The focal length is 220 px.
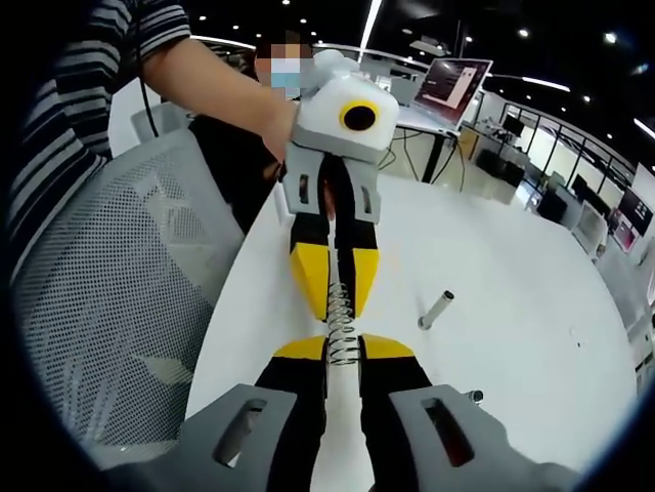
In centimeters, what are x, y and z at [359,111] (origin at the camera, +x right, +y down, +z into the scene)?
(1.6, -9.1, 13.1)

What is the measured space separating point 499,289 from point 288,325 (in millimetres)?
312

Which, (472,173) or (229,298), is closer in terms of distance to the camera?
(229,298)

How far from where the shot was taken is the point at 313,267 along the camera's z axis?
0.131 meters

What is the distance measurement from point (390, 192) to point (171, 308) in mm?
433

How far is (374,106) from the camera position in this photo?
12.8 centimetres

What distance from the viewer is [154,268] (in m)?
0.153

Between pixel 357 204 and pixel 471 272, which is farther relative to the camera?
pixel 471 272

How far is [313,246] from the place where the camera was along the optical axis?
136 mm

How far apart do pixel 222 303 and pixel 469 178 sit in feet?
13.152

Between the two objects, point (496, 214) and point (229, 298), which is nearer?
point (229, 298)

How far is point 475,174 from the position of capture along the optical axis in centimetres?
343.8

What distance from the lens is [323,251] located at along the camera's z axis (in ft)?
0.451

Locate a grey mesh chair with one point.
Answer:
(114, 309)

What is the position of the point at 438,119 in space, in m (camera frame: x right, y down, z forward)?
(0.294, -0.356, 0.503)

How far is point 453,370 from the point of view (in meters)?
0.172

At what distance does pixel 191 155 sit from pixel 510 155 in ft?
18.109

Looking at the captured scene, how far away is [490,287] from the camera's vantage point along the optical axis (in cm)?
26.7
